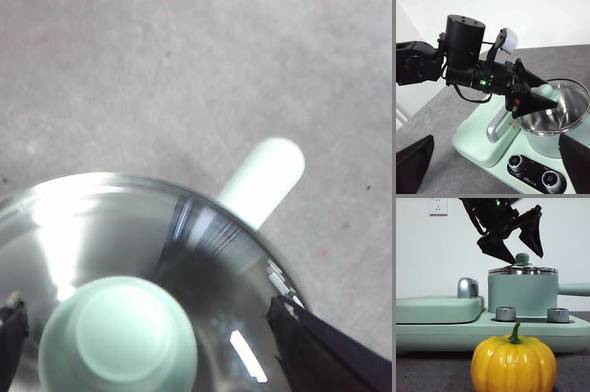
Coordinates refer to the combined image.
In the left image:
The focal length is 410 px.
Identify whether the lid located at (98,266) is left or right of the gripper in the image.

left

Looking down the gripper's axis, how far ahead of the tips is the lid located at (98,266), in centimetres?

7.4

